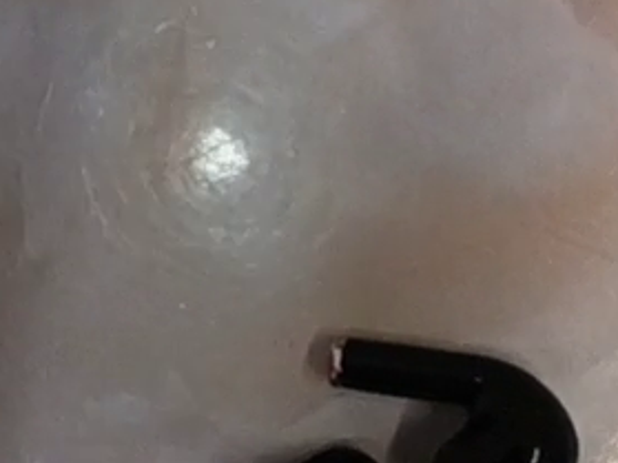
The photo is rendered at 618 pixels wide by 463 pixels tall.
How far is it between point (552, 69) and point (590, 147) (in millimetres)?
10

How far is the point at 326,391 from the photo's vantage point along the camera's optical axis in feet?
0.32

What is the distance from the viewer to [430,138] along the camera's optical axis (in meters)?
0.09

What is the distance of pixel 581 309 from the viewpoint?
0.09 metres

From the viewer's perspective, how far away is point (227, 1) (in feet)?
0.29

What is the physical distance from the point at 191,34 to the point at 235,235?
2.5cm

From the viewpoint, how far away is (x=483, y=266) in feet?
0.30

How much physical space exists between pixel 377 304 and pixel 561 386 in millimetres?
26

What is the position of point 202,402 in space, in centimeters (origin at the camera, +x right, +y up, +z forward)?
(-1.4, -2.2, 9.9)

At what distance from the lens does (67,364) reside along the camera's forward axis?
100 mm

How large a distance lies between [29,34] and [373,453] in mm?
69

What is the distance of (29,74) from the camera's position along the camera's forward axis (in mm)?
93

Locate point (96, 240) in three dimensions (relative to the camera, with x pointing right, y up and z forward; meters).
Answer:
(-0.027, -0.001, 0.097)

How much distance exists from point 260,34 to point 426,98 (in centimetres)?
2.1

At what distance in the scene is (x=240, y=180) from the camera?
0.09 meters

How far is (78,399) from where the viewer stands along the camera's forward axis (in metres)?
0.10

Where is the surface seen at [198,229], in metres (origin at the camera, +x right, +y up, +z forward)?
(-0.013, 0.000, 0.095)

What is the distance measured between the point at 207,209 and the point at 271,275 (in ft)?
0.04
